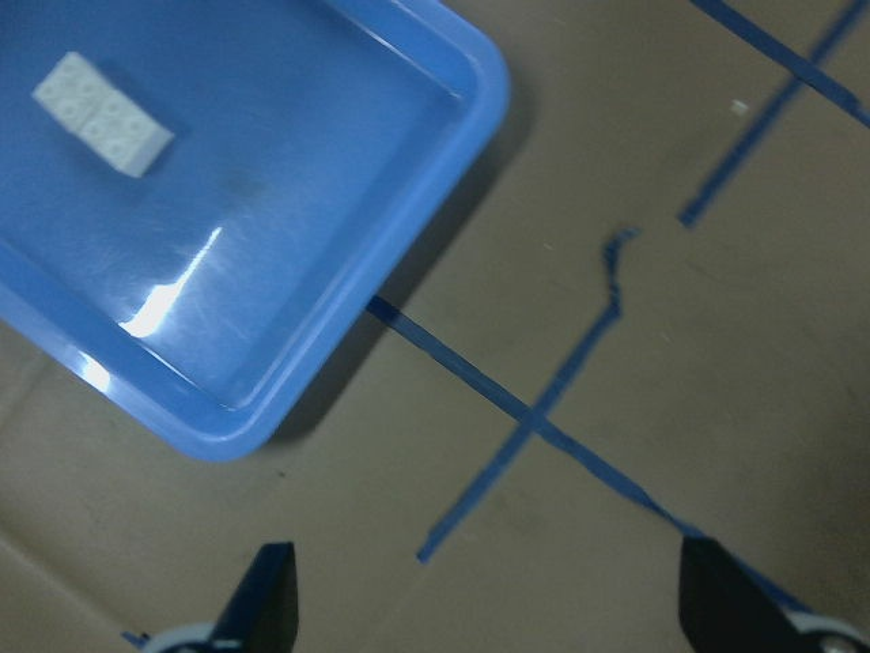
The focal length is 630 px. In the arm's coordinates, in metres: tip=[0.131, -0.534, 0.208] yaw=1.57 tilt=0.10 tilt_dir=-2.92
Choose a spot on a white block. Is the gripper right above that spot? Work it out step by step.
White block: at (74, 94)
Where the gripper would land: (468, 426)
Gap right in the image ≈ -0.217 m
Gap up in the image ≈ 0.193 m
Image right, in the arm's axes = (cos(yaw), sin(yaw)) = (cos(1.57), sin(1.57)) = (0.001, 1.000)
Image up, in the arm's axes = (-sin(yaw), cos(yaw)) = (-1.000, 0.001)
Move = gap right × image right + gap up × image up = -0.217 × (0.001, 1.000) + 0.193 × (-1.000, 0.001) = (-0.193, -0.217) m
Goal = tip + move = (0.131, -0.534) + (-0.193, -0.217) = (-0.062, -0.751) m
Length of the move = √((-0.193)² + (-0.217)²) = 0.290 m
Lined up (within 0.02 m)? 0.290 ≥ 0.02, so no
